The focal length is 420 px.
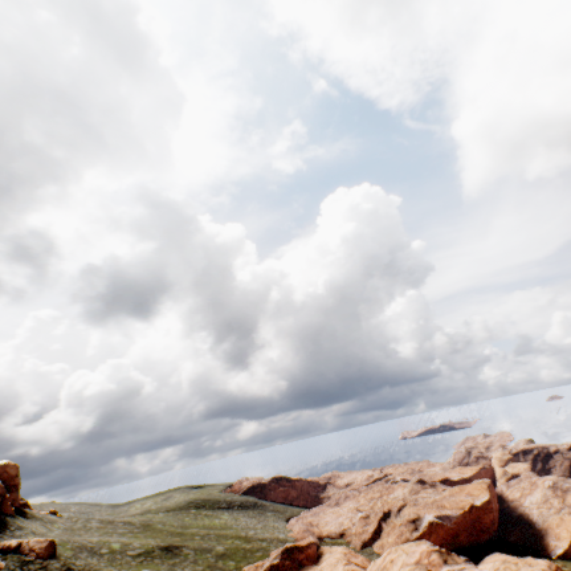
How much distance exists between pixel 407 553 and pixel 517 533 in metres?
38.4

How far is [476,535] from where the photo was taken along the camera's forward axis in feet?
228

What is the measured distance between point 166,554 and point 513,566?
44.3m

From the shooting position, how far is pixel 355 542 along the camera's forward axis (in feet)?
217

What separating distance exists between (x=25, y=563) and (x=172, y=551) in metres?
17.8

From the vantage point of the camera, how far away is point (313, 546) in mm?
59794

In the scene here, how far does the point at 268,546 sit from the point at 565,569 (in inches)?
1732

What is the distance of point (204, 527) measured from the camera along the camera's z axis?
7248cm

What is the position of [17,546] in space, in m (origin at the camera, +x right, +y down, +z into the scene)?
(-27.65, 27.82, 46.46)

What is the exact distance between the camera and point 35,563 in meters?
44.9

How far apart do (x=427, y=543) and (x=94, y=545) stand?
41073mm

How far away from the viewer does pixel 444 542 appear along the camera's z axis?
209ft

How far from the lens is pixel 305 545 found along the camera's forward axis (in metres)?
59.0

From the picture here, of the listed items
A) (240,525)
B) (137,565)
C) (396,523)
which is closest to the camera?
(137,565)

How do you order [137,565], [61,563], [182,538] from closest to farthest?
1. [61,563]
2. [137,565]
3. [182,538]

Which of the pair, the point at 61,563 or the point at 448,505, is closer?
the point at 61,563

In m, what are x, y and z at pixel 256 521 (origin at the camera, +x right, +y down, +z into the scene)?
(-4.87, 45.12, 79.52)

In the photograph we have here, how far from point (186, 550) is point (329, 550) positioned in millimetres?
20324

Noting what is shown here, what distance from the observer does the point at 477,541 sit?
69920mm

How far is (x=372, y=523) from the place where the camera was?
232 ft

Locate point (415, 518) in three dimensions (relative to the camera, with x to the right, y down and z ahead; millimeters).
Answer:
(21409, 38268, 66016)

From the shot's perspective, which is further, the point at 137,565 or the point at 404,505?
the point at 404,505

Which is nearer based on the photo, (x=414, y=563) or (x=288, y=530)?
(x=414, y=563)
